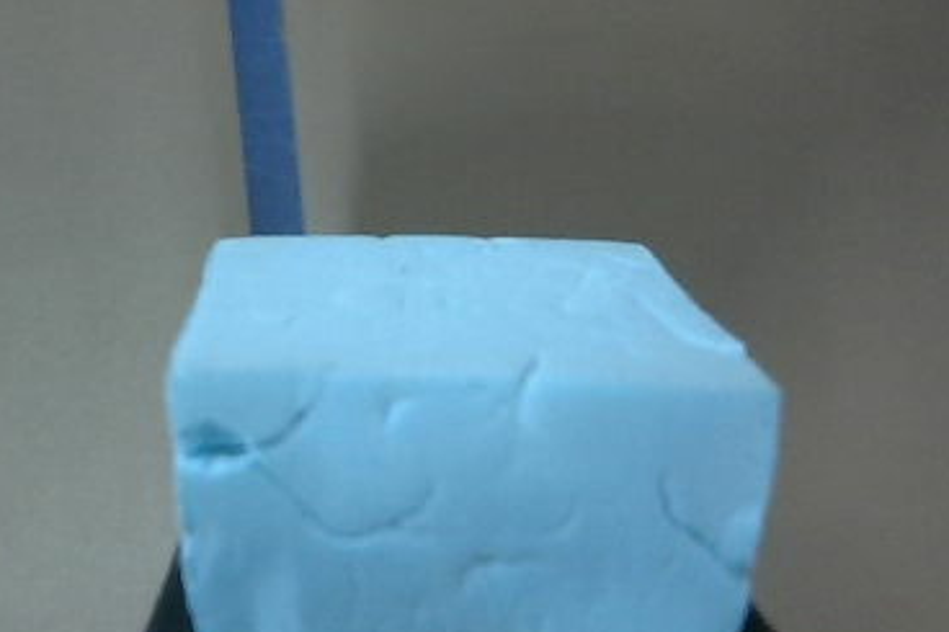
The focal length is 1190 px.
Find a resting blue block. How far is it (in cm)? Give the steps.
Position in the image: (478, 463)
Edges: (181, 505), (764, 505)
Apparent size = 764 - 181 = 583 px
True size ≈ 5.7 cm
Depth = focal length * true size / apparent size = 1190 * 5.7 / 583 = 11.6 cm
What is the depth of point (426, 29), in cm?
21.3
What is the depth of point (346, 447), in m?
0.12
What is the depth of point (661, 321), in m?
0.13
